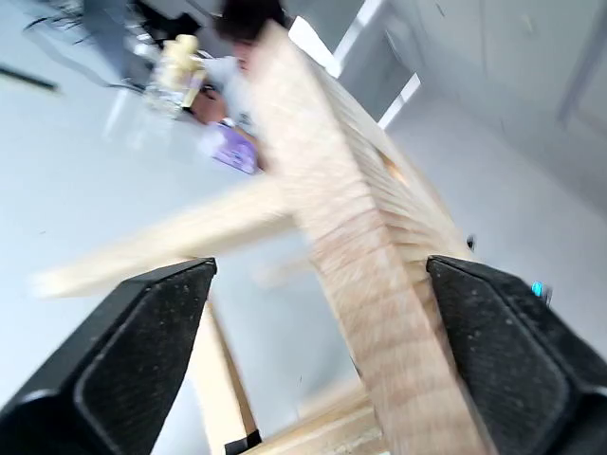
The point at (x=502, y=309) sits 63 millimetres from the camera.
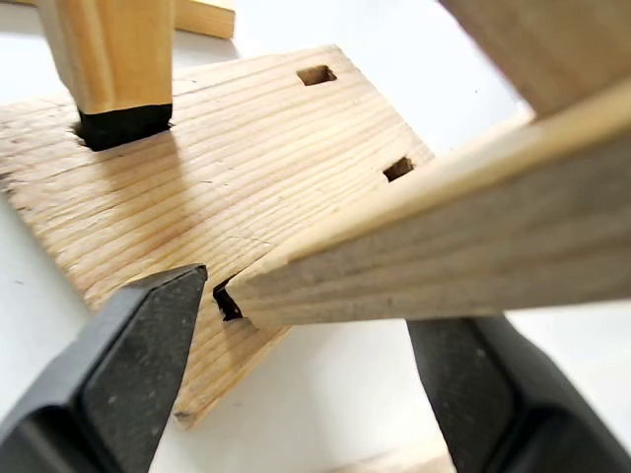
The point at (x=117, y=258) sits 102 millimetres from the camera.
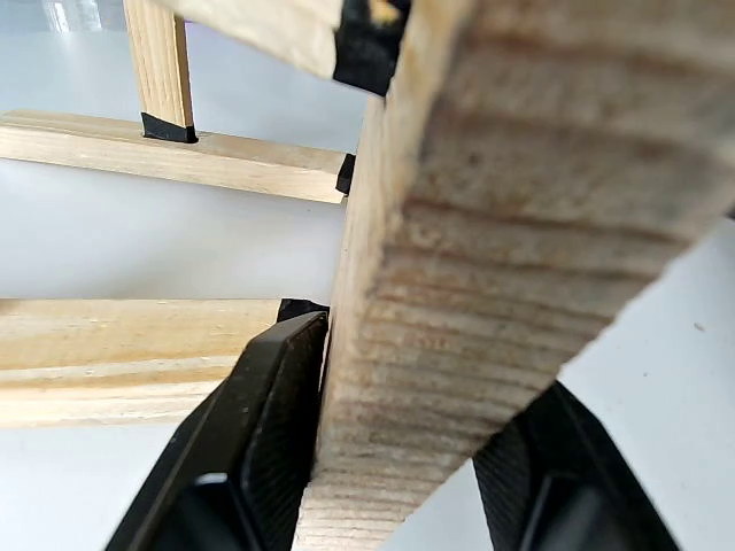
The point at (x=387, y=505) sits 75 millimetres from the camera.
